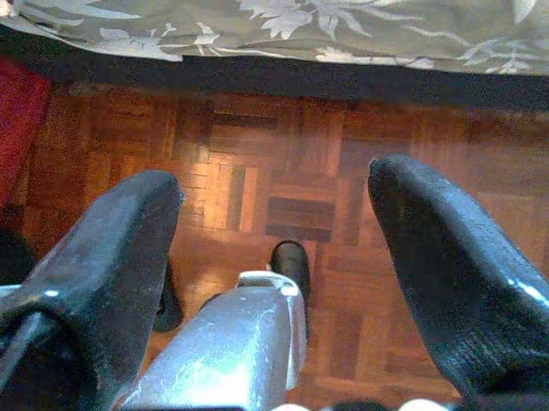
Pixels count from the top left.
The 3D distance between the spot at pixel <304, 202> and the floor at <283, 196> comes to 0.04 metres.
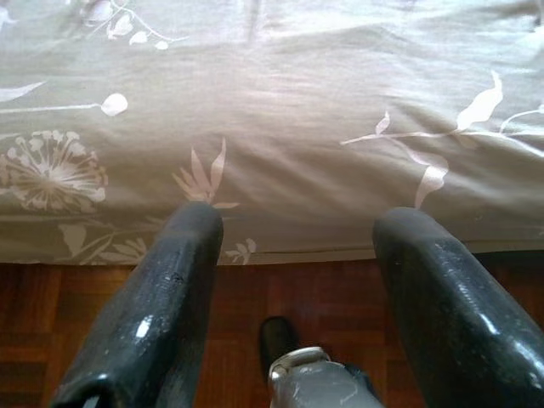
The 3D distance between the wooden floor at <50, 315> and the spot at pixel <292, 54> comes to 0.71 metres.
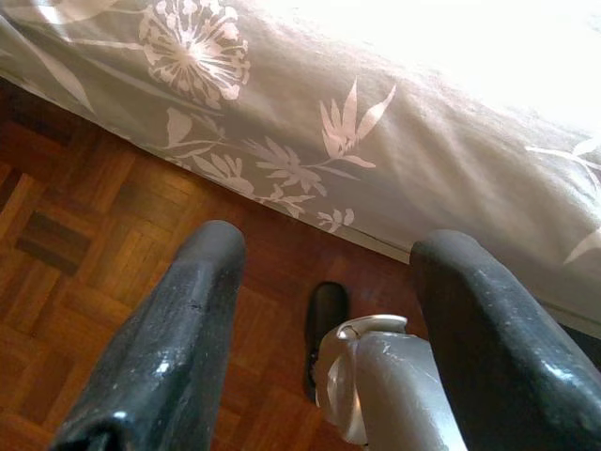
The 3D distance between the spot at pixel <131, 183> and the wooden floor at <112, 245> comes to 0.12 metres.
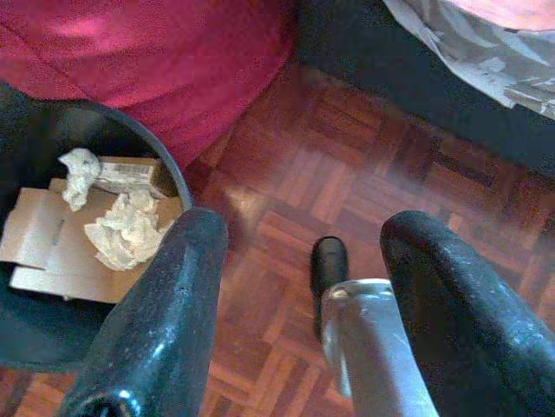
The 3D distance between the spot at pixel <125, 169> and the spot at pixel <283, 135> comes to 0.30 metres.
